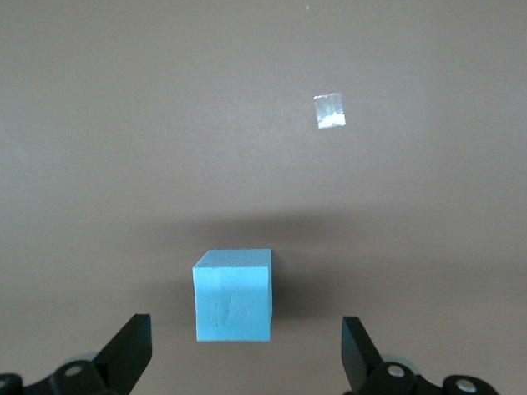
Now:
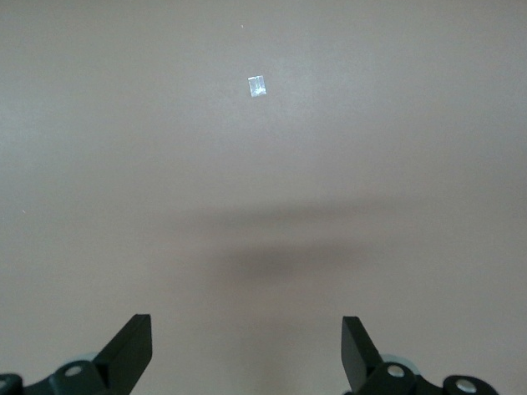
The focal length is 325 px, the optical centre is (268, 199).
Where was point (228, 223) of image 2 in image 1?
[265, 341]
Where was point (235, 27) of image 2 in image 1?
[297, 9]
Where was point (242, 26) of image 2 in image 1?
[309, 7]
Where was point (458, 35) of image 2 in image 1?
out of view
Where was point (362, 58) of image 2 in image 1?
[517, 69]
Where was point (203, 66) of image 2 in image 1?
[236, 73]
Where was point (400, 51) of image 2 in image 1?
out of view
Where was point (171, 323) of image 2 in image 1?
out of view
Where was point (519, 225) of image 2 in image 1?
out of view
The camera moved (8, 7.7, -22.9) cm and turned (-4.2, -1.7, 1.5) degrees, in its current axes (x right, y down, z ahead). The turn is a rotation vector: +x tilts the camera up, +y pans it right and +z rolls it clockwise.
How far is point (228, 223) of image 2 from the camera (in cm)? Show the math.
In image 1: (265, 341)
Lens distortion: small
With the camera's turn undone = (265, 341) rotated by (4.2, 1.7, -1.5) degrees = (278, 313)
Disparity in y = 313 - 223 = 90 px
Pixels from centre = 313 - 199 = 114 px
Depth = (focal length * move down - pixels from centre * move ahead) / disparity = (325 * 7.7 - 114 * (-22.9)) / 90 = (2502.5 - (-2610.6)) / 90 = 5113.1 / 90 = 56.8 cm
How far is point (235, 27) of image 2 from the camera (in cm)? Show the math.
In image 1: (297, 9)
Lens distortion: small
With the camera's turn undone = (297, 9) rotated by (4.2, 1.7, -1.5) degrees = (303, -26)
Disparity in x = 303 - 235 = 68 px
Pixels from centre = 303 - 268 = 35 px
Depth = (focal length * move right - pixels from centre * move ahead) / disparity = (325 * 8 - 35 * (-22.9)) / 68 = (2600 - (-801.5)) / 68 = 3401.5 / 68 = 50.0 cm
